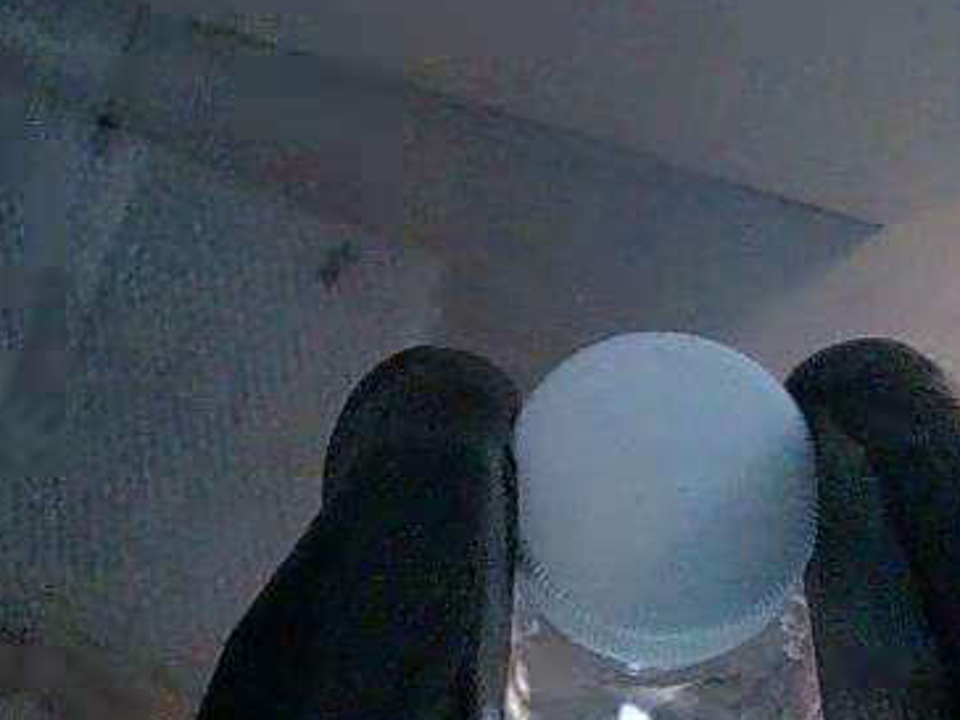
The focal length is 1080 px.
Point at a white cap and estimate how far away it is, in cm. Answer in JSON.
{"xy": [668, 494], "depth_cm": 8.7}
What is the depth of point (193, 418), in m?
0.653
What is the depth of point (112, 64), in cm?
66.1
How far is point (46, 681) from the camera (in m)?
0.654
